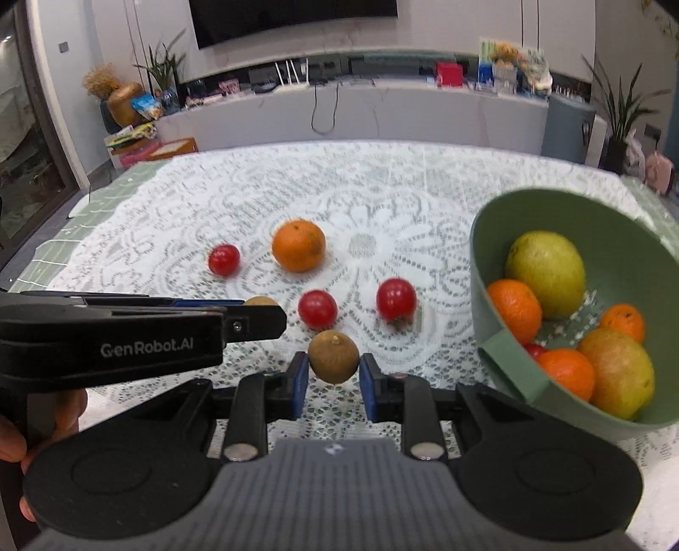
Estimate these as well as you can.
Q: Tell me the distance from the viewpoint to point (108,410). Reply in plain English.
A: The range from the camera to point (108,410) is 19.7 cm.
Q: Depth-wise, which is further back, point (300,29) or point (154,140)? Reply in plain English.
A: When point (300,29) and point (154,140) are compared by camera distance, the farther is point (154,140).
Q: quick q: point (273,268) farther from cam than point (271,142)? Reply YES or NO.
A: NO
Q: How far does point (515,499) lie from the point of view of this shot? Reply in plain English.
A: The camera is separated from point (515,499) by 3.9 cm.
Q: How far into the scene is point (571,146), counting from the camera? Reply in plain English.
A: In this image, the depth of point (571,146) is roughly 108.8 cm.
